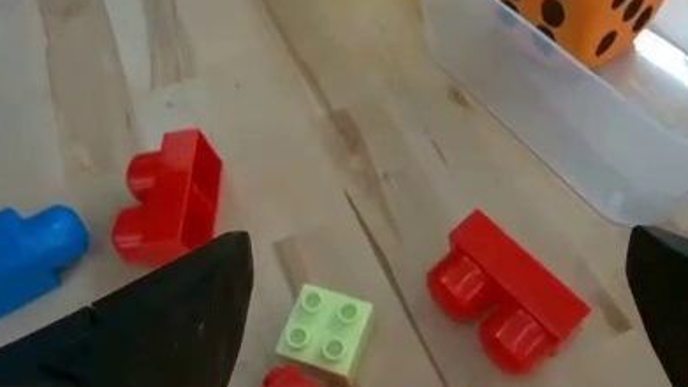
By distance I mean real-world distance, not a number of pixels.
how far away is point (280, 78) from point (430, 220)
About 13.2 cm.

What's the z-distance of point (502, 277) from the camera?
About 23.1 cm.

Length of the straight line joining point (345, 250) and point (586, 83)?
About 13.5 cm.

whether point (345, 250) is farther from the viewer than point (280, 78)
No.

Calculate the distance from point (204, 386) to point (502, 277).
About 16.7 cm.

Which would the camera see as farther away: point (586, 83) or point (458, 88)?
Point (458, 88).

Which of the two, point (430, 220) or point (204, 386), is further from the camera?
Point (430, 220).

